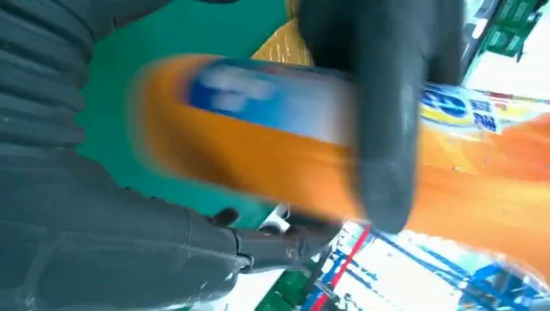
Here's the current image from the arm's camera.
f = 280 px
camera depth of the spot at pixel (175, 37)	284 millimeters.
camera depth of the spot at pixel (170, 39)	281 millimeters.
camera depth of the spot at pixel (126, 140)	307 millimeters.
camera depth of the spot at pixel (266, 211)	722 millimeters.
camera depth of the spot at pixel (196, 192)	451 millimeters.
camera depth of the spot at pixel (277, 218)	812 millimeters.
